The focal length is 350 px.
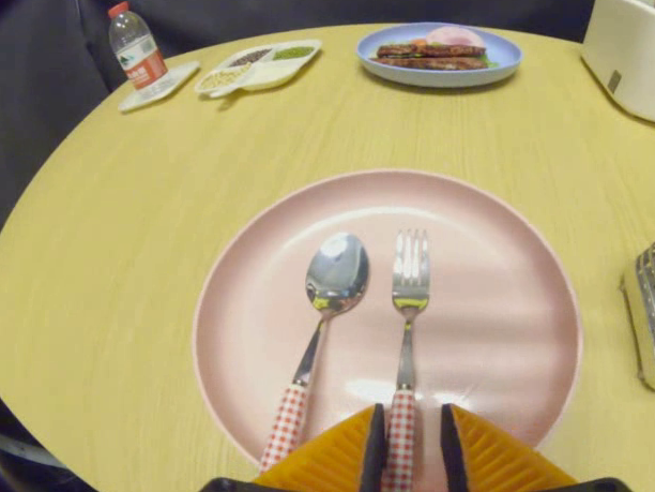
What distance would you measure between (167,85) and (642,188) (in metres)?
0.643

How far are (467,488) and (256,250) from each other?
175mm

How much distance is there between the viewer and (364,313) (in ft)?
0.590

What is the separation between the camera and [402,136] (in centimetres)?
27.7

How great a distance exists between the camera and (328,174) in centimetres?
26.0

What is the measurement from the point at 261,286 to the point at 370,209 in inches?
3.41

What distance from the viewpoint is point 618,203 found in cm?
19.1

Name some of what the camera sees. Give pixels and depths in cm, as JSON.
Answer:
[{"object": "spoon", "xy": [328, 307], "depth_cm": 18.3}, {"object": "plate", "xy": [505, 293], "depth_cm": 16.6}, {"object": "fork", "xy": [407, 336], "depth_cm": 16.6}]

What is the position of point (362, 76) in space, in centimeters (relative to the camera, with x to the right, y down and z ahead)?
(2.8, -23.1, 36.4)

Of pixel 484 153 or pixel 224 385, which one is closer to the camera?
pixel 224 385

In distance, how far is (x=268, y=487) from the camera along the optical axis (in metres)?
0.071

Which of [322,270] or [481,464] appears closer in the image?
[481,464]

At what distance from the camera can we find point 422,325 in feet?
0.553

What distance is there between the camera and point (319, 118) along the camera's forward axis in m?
0.318

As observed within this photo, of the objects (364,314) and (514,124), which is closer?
(364,314)

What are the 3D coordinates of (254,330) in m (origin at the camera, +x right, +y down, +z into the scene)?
(-0.043, 0.053, 0.185)

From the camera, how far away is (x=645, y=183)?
19.6 cm

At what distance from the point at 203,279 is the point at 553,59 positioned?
53.4 centimetres
